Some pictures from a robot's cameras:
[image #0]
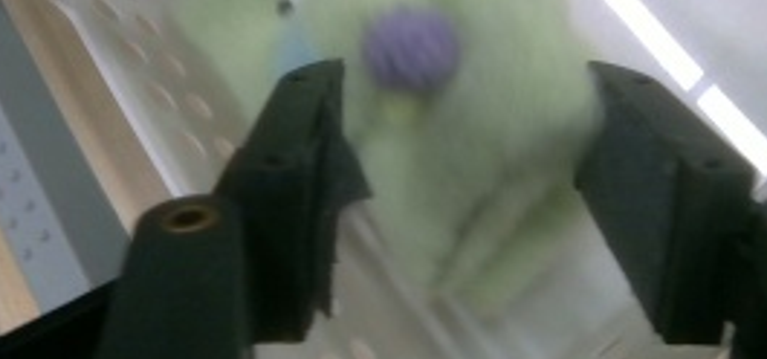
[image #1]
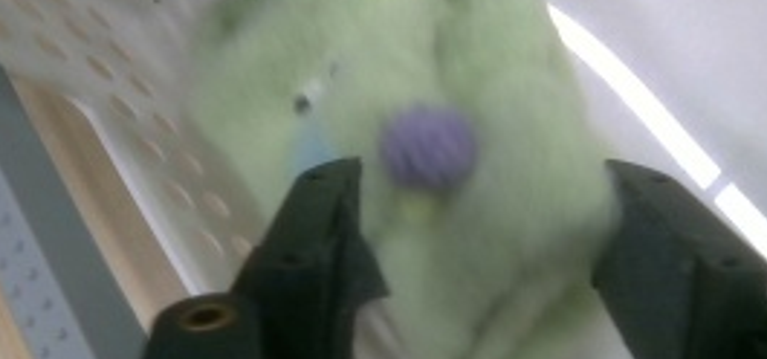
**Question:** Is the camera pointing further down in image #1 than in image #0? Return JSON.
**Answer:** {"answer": "no"}

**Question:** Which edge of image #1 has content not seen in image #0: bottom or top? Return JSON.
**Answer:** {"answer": "top"}

